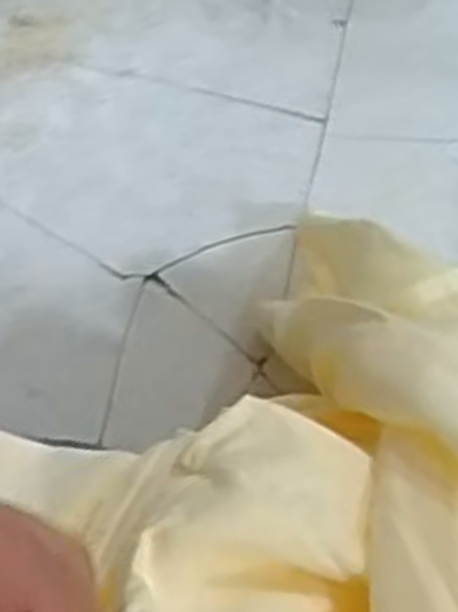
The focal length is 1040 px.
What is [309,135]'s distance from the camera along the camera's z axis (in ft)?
2.017

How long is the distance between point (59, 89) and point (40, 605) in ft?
1.325

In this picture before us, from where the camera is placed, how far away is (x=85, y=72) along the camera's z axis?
1.985 ft

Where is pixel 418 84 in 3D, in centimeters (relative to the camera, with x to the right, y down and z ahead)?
(11.5, -13.4, 62.7)

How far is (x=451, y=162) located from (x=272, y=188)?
0.107 metres

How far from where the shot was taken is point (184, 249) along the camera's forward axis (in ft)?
1.912

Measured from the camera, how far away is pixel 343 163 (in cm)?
60.9

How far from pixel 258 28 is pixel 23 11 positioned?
0.146m

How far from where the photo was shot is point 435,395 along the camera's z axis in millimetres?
361

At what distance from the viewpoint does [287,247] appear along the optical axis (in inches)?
23.41

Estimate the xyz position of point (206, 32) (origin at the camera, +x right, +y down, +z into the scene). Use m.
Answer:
(-0.013, -0.169, 0.631)

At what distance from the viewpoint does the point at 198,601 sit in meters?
0.329

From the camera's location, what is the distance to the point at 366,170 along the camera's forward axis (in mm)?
609

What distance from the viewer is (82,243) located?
57.3 cm

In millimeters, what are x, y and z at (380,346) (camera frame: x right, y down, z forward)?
(53, 13, 381)

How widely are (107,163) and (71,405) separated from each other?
0.456 feet
